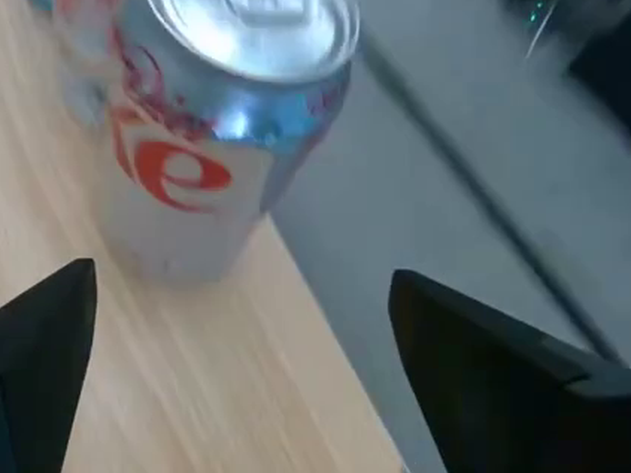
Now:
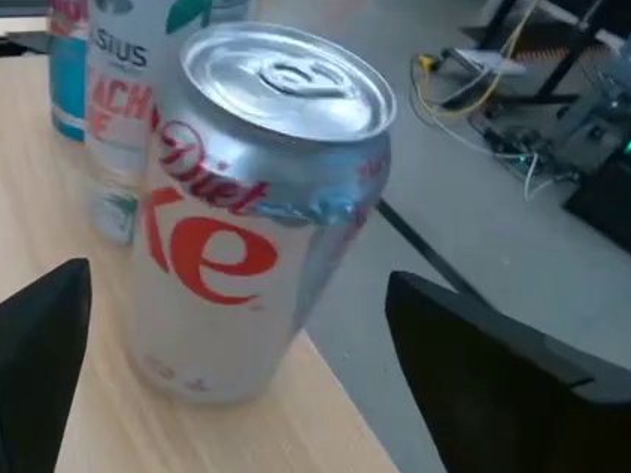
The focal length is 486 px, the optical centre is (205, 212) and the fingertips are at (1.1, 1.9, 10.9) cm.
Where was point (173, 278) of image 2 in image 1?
[138, 184]
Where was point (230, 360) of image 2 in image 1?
[191, 250]
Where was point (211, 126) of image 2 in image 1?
[169, 56]
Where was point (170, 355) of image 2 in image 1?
[138, 243]
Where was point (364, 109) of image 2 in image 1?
[328, 33]
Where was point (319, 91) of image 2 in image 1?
[280, 18]
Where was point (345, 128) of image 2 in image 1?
[304, 59]
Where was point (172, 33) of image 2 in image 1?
out of view
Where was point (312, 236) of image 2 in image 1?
[266, 161]
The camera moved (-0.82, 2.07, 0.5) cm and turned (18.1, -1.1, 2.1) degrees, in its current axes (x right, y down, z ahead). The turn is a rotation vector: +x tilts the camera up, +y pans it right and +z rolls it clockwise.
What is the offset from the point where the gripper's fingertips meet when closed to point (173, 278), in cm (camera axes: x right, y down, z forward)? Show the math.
In image 1: (138, 184)
Lens distortion: small
Corrected for the turn = (138, 184) rotated by (-18.1, 1.1, -2.1) degrees = (147, 343)
Parallax in y = 343 - 278 = 65 px
Pixels from centre = 343 - 212 = 131 px
Depth = (focal length * move down - pixels from centre * move ahead) / parallax = (486 * 2.07 - 131 * 0.5) / 65 = (1006.02 - 65.5) / 65 = 940.52 / 65 = 14.5 cm
Right of the camera = (x - centre x) * depth / focal length = (173 - 205) * 14.5 / 486 = -1.0 cm
Down from the camera = (y - centre y) * depth / focal length = (278 - 212) * 14.5 / 486 = 2.0 cm
From the fingertips = (right, down, depth) - fingertips = (-1.0, 2.0, 14.5) - (1.1, 1.9, 10.9) = (-2.1, 0.1, 3.6) cm
Between the fingers? no
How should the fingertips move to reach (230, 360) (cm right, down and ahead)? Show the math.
In image 1: (191, 250)
Lens distortion: small
Corrected for the turn = (191, 250) rotated by (-18.1, 1.1, -2.1) degrees = (204, 414)
Parallax in y = 414 - 360 = 54 px
Pixels from centre = 414 - 212 = 202 px
Depth = (focal length * move down - pixels from centre * move ahead) / parallax = (486 * 2.07 - 202 * 0.5) / 54 = (1006.02 - 101) / 54 = 905.02 / 54 = 16.8 cm
Right of the camera = (x - centre x) * depth / focal length = (230 - 205) * 16.8 / 486 = 0.9 cm
Down from the camera = (y - centre y) * depth / focal length = (360 - 212) * 16.8 / 486 = 5.1 cm
From the fingertips = (right, down, depth) - fingertips = (0.9, 5.1, 16.8) - (1.1, 1.9, 10.9) = (-0.2, 3.2, 5.9) cm
Between the fingers? no
